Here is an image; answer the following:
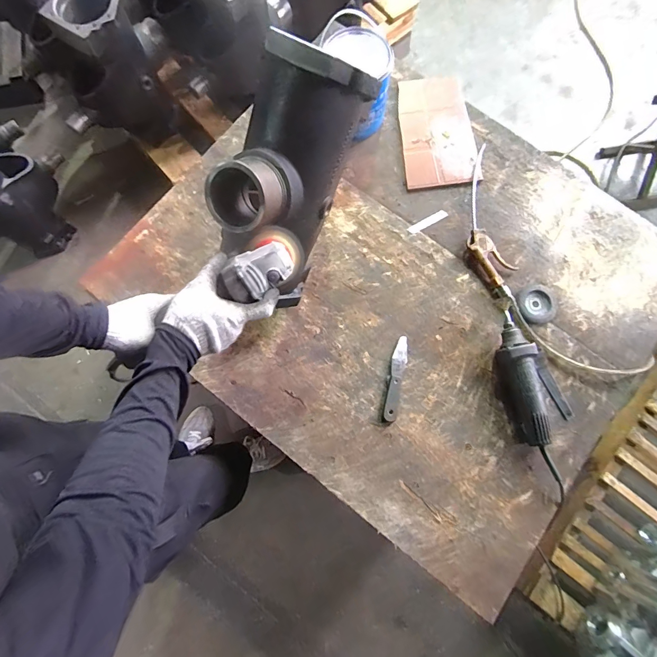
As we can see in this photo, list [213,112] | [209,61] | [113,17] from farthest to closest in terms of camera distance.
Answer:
[213,112]
[209,61]
[113,17]

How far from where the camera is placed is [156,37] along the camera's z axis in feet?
4.046

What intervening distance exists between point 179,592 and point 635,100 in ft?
8.216

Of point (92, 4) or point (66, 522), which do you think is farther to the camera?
point (92, 4)

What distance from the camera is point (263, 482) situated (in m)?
1.205

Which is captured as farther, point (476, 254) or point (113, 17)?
point (113, 17)

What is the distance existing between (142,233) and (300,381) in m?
0.517

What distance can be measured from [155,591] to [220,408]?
1.882ft

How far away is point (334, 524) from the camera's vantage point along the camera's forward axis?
1148mm

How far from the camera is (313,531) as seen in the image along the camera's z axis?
3.792ft

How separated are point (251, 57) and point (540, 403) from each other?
1.265 m

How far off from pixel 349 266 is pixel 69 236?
3.893 feet

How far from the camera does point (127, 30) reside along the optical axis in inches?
41.00

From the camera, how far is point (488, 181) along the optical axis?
91.8cm

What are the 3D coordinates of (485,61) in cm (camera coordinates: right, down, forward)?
(69.0, -117.0, 164.8)

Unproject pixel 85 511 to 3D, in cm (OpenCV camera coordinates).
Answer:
(-22.2, 16.7, 34.4)

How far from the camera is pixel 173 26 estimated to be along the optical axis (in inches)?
48.01

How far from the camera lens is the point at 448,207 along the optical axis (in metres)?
0.900

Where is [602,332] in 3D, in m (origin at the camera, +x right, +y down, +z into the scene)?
(0.623, 0.009, 0.854)

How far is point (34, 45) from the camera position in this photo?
1.187 meters

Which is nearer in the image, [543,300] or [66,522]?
[66,522]

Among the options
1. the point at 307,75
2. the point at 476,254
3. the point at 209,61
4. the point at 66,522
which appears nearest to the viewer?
the point at 66,522

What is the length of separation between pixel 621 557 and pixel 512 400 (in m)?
0.883
